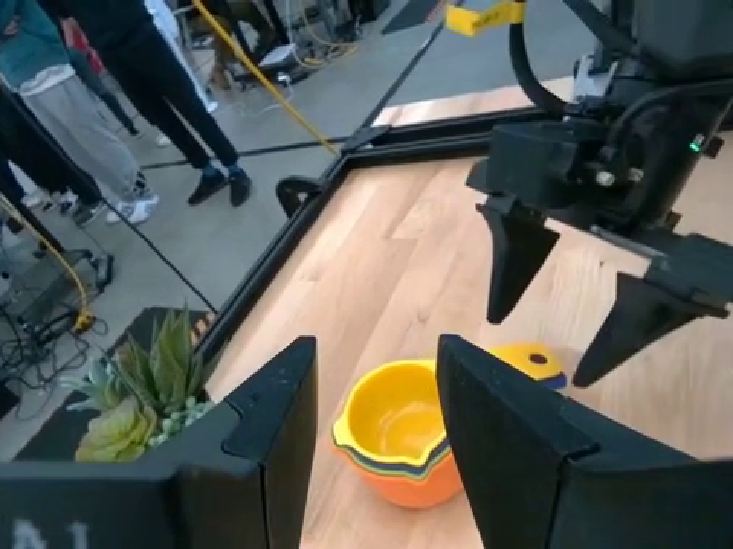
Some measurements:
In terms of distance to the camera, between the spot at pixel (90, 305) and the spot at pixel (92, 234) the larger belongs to the spot at pixel (92, 234).
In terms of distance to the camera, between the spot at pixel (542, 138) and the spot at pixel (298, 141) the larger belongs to the spot at pixel (298, 141).
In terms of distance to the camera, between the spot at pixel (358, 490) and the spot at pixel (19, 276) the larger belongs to the spot at pixel (19, 276).
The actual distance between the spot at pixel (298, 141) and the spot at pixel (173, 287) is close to 1.3 m.
